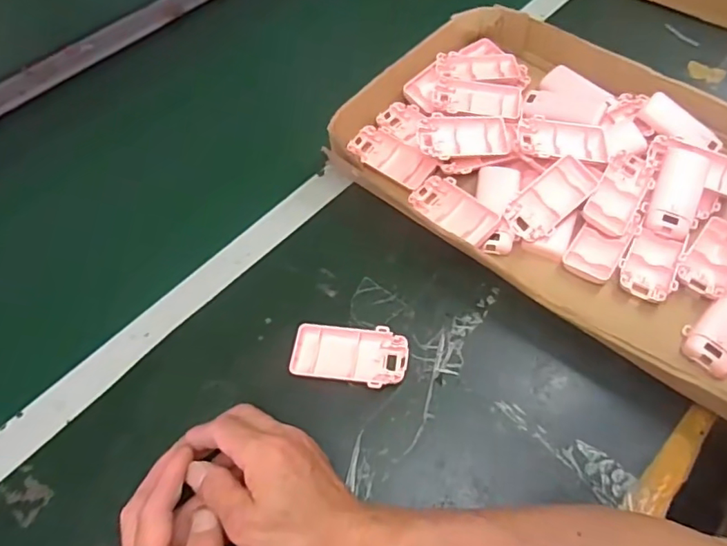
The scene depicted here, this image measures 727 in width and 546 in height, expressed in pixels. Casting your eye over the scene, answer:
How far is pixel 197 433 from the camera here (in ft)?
1.276

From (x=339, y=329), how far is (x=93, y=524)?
227 mm

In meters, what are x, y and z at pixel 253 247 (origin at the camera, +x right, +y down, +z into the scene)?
(-0.104, -0.025, 0.527)

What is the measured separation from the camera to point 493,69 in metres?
0.616

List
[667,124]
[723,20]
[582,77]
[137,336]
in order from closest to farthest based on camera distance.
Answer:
[137,336] → [667,124] → [582,77] → [723,20]

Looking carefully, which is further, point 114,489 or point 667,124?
point 667,124

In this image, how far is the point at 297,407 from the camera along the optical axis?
0.455m

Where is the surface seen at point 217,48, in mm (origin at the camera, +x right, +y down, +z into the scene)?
(-210, -325, 785)

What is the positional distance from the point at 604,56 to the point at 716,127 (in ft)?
0.485

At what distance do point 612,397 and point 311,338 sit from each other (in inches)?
10.22

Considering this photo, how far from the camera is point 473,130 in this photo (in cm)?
55.3

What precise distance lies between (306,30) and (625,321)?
0.677m

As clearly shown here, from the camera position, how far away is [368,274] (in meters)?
0.513

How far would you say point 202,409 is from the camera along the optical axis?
46.1 cm

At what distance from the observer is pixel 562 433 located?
1.407 feet

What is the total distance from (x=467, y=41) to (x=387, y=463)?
1.641 feet

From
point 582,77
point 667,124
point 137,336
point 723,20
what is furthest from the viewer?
point 723,20

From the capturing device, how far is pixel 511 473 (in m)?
0.417

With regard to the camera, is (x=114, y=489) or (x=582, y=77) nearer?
(x=114, y=489)

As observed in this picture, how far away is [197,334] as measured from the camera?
1.595ft

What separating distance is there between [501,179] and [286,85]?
0.468 metres

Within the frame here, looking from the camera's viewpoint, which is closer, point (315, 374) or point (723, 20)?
point (315, 374)

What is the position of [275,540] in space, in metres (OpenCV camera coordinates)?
(-0.052, 0.160, 0.338)
